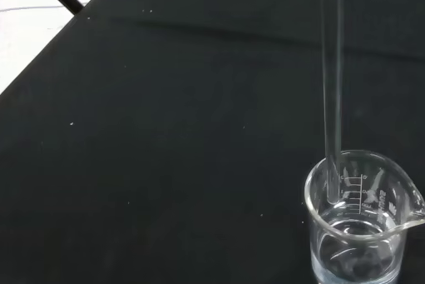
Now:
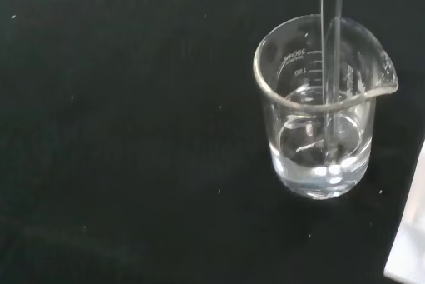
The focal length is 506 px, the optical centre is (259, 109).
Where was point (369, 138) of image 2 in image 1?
[400, 258]
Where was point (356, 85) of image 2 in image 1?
[387, 206]
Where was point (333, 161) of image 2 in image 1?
[367, 279]
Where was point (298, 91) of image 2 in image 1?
[337, 206]
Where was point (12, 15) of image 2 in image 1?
[75, 119]
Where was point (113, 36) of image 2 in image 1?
[165, 142]
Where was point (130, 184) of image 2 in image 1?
out of view
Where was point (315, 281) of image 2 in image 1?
out of view
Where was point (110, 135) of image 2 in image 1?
[164, 237]
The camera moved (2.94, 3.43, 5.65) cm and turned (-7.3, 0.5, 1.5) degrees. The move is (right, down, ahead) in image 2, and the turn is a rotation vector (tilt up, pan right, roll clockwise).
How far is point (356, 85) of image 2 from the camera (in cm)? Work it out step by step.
Match in image 1: (387, 206)
Lens distortion: small
With the camera's turn undone = (387, 206) rotated by (7.3, -0.5, -1.5) degrees = (382, 137)
Shift in y = 137 - 85 = 52 px
Pixels from centre = 137 - 109 = 28 px
Depth = (focal length · move down - pixels from centre · move ahead) / shift = (506 · 3.43 - 28 · 5.65) / 52 = (1735.58 - 158.2) / 52 = 1577.38 / 52 = 30.3 cm
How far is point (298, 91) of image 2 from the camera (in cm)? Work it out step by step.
Match in image 1: (337, 206)
Lens distortion: small
With the camera's turn undone = (337, 206) rotated by (7.3, -0.5, -1.5) degrees = (333, 138)
Shift in y = 138 - 91 = 47 px
Pixels from centre = 138 - 109 = 29 px
Depth = (focal length · move down - pixels from centre · move ahead) / shift = (506 · 3.43 - 29 · 5.65) / 47 = (1735.58 - 163.85) / 47 = 1571.73 / 47 = 33.4 cm
